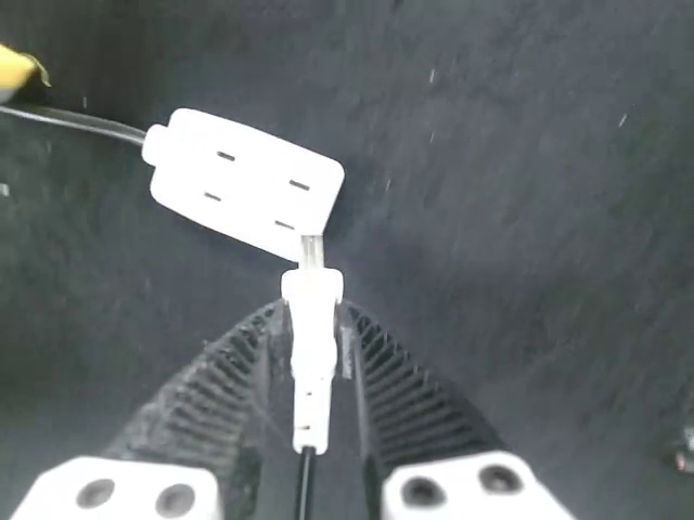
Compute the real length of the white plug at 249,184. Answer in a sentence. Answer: I make the white plug at 249,184 about 58 millimeters.
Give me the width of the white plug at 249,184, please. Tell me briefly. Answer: About 33 millimeters across.
